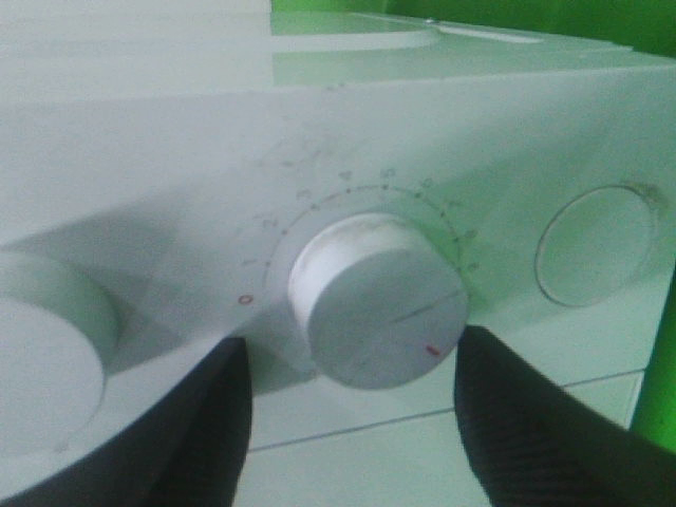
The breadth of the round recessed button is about 3.3 centimeters.
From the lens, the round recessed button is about 13.6 centimeters away.
